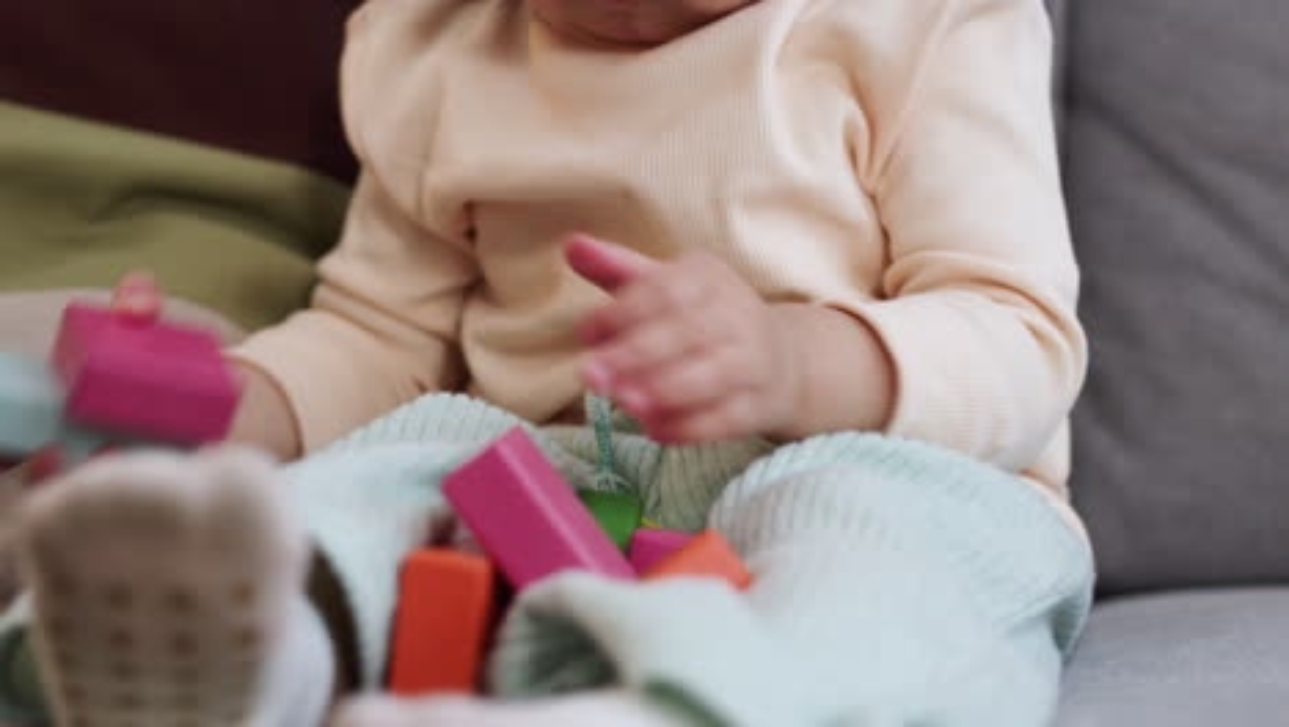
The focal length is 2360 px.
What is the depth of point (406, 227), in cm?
110.0
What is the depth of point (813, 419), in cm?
85.2
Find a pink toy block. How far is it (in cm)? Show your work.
Location: (530, 516)
Endpoints: (466, 464), (634, 576)
Span in the image = sqrt((634 - 466)^2 + (576 - 464)^2) = 202 px
Physical span: about 6.4 cm
Distance from the camera = focal length * physical span / span in the image = 2360 * 6.4 / 202 = 74.8 cm
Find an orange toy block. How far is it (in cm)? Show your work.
Location: (442, 623)
Endpoints: (425, 692), (455, 552)
Span in the image = sqrt((455 - 425)^2 + (692 - 552)^2) = 143 px
Physical span: about 4.4 cm
Distance from the camera = focal length * physical span / span in the image = 2360 * 4.4 / 143 = 72.6 cm
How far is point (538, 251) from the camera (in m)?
1.021
